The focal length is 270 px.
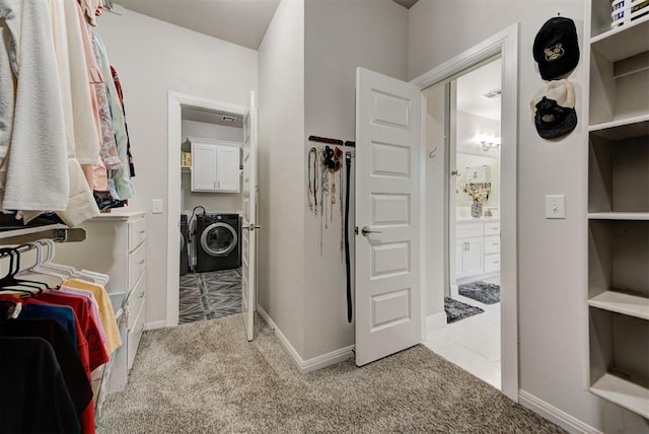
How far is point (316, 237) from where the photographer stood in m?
1.87

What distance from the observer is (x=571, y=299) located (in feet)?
4.33

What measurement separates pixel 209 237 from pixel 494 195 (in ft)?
16.2

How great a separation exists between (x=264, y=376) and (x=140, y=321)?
3.57 ft

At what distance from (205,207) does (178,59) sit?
292 cm

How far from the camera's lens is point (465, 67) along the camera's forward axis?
1.81 m

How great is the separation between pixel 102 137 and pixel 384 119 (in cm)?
161

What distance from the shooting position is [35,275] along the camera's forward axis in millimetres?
1046

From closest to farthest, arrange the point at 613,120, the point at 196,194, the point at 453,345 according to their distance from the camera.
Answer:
the point at 613,120
the point at 453,345
the point at 196,194

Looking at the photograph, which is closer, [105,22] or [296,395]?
[296,395]

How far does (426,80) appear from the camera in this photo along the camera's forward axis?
6.74ft

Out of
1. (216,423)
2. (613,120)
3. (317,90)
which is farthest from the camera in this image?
(317,90)

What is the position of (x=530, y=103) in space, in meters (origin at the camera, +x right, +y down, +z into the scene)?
(1.10, -0.60, 1.45)

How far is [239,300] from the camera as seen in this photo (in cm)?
324

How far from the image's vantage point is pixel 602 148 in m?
1.11

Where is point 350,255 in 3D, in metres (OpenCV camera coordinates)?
(0.19, 0.28, 2.00)

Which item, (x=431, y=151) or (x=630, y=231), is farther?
(x=431, y=151)

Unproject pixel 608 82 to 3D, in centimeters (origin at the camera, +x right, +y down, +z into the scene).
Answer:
(116, -55, 111)

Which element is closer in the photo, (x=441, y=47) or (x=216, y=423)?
(x=216, y=423)

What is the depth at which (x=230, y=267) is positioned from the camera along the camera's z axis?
15.7ft

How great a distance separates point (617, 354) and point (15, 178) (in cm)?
213

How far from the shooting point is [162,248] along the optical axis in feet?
8.18

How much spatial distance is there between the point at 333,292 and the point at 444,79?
173 centimetres
